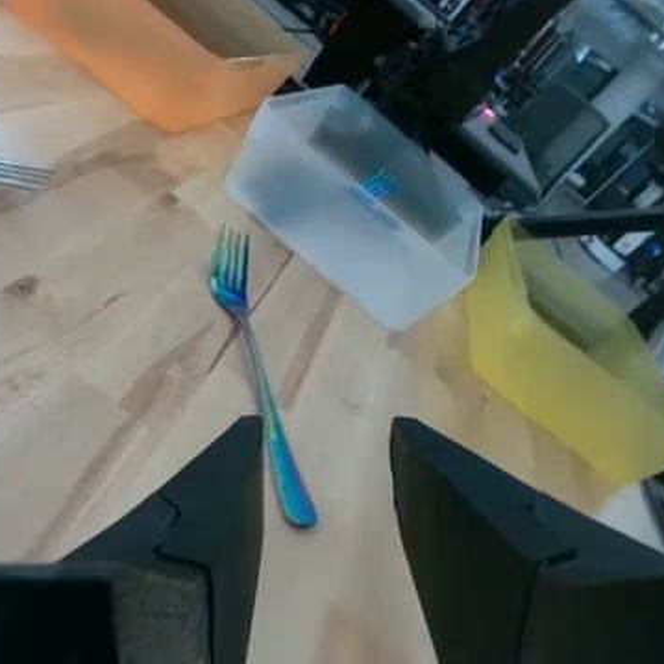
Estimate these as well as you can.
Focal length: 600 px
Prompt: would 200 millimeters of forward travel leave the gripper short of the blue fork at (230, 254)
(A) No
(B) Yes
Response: B

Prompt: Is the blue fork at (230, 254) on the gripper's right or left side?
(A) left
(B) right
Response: A

